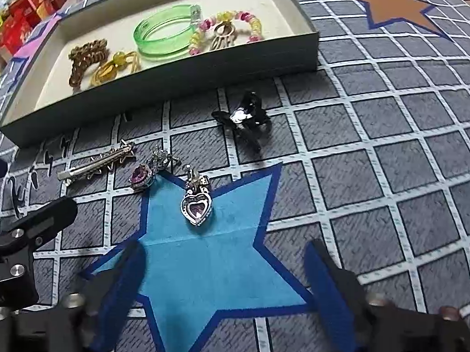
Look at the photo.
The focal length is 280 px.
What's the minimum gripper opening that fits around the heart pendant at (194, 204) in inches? 0.7 inches.
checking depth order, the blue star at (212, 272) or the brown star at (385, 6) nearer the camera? The blue star.
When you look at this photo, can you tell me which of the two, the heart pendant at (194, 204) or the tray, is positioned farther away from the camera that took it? The tray.
